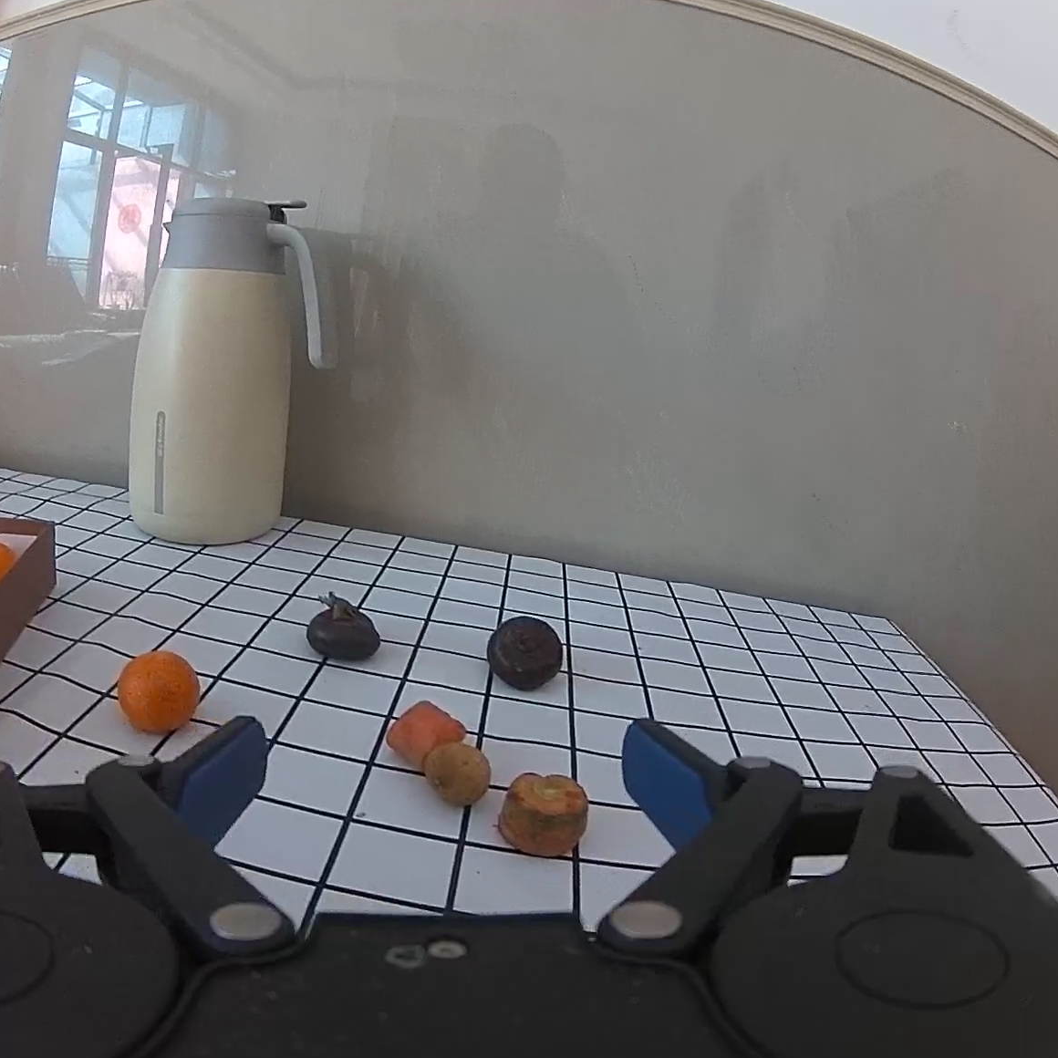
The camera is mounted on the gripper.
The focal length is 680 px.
Question: How much is the width of the dark fruit at <523, 653>? I need it in centimetres. Round it. Digits only.
Answer: 4

Question: Farther one, the dark fruit at <523, 653> or the orange at <158, 689>?
Answer: dark fruit

Question: depth of the cream thermos jug
I need it in centimetres. Round it. Digits only.
Answer: 48

